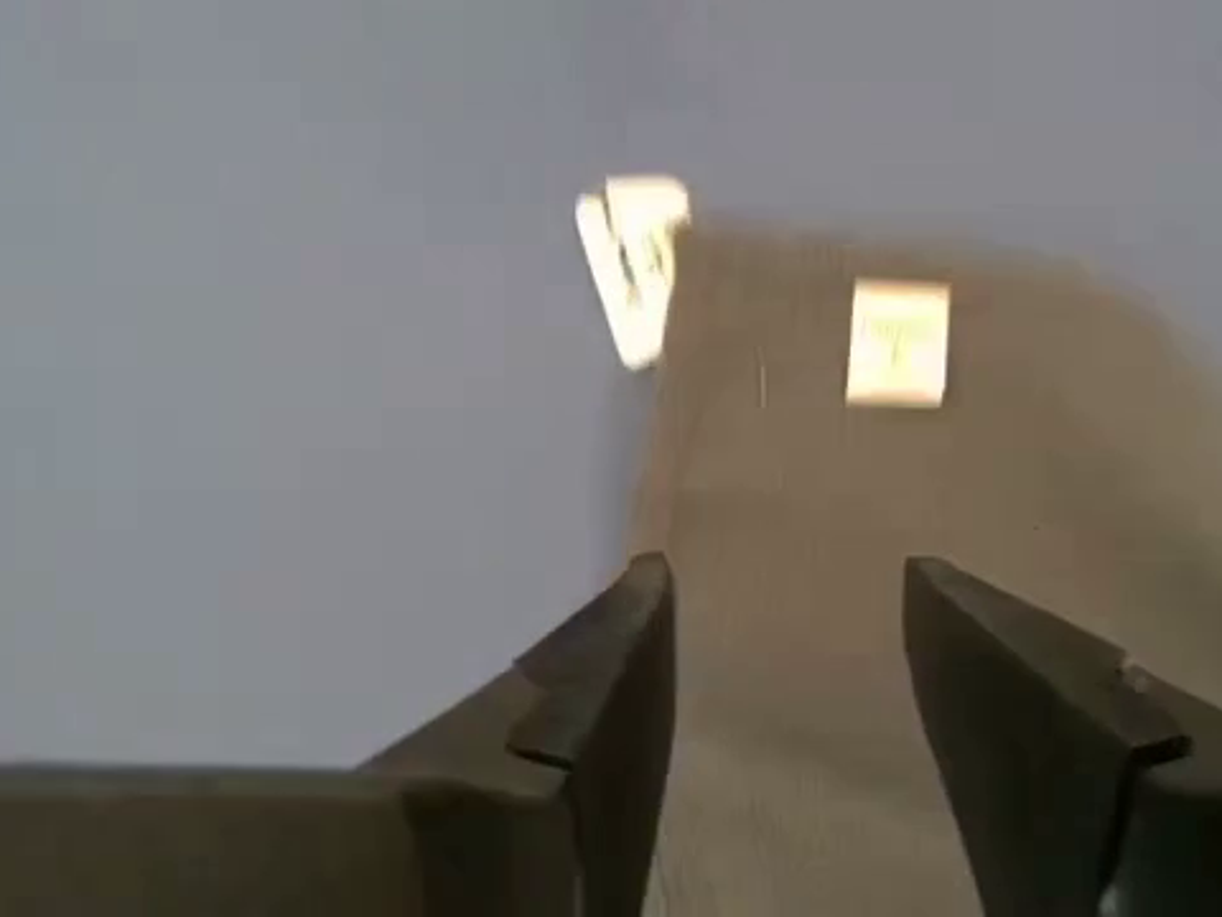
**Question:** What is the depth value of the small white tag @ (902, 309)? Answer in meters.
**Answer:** 0.212 m

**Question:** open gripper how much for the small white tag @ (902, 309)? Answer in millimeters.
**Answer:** 24 mm

